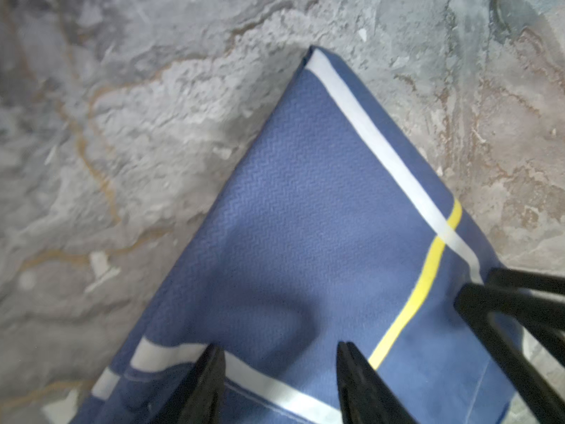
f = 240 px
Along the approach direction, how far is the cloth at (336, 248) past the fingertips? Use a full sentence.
In the pointing direction, the distance still to close between the jaws and the cloth at (336, 248) is 0.026m.
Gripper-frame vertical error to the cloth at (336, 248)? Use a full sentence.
The up/down offset of the cloth at (336, 248) from the tool axis, in gripper coordinates, is 0.028m up.
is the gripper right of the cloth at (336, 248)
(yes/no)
No
